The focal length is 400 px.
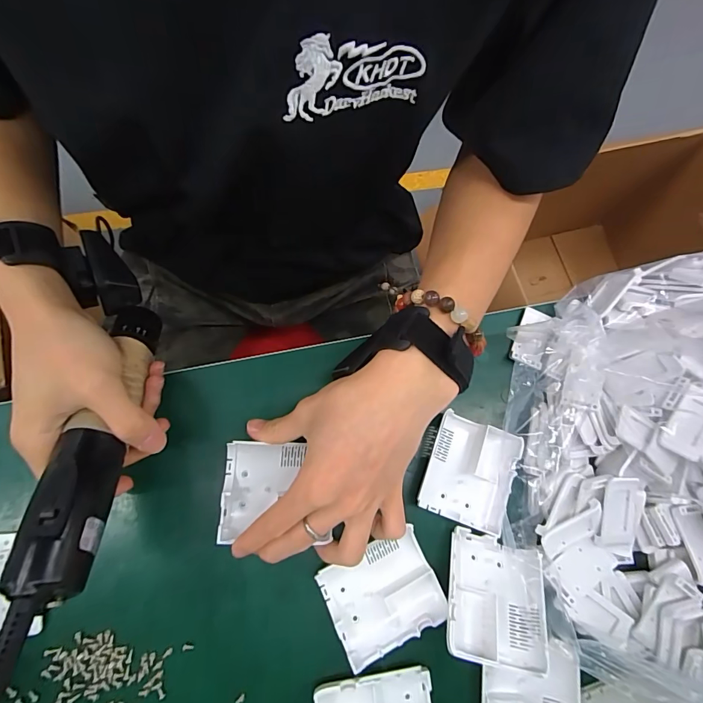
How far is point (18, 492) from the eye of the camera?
28.8 cm

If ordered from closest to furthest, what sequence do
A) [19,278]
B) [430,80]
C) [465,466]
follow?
1. [430,80]
2. [19,278]
3. [465,466]

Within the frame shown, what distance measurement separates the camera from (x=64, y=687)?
0.261 m

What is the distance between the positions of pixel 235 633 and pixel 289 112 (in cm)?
33.5

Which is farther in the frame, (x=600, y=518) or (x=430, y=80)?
(x=600, y=518)

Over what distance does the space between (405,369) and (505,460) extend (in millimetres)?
146

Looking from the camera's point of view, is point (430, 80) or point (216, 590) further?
point (216, 590)

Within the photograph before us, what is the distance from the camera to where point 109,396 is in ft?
0.781

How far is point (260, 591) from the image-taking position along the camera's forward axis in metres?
0.291

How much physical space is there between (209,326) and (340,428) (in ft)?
1.097

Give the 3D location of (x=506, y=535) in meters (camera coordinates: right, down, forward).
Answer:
(0.114, 0.135, 0.295)

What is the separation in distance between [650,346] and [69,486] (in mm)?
416

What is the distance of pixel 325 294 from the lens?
0.505 meters

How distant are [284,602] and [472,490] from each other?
0.538 ft

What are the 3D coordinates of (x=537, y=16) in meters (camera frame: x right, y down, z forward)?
(0.094, -0.168, 0.202)

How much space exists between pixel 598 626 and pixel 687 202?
48.34 inches

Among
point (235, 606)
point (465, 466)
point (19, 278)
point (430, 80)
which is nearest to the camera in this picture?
point (430, 80)

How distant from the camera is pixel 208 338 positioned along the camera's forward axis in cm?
50.9

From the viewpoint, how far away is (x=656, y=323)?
331 millimetres

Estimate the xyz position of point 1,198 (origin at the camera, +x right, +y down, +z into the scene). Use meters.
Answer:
(-0.233, -0.101, 0.267)

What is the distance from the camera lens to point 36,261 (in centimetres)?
26.2

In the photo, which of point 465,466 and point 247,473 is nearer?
point 247,473

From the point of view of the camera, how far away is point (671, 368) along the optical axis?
1.040ft
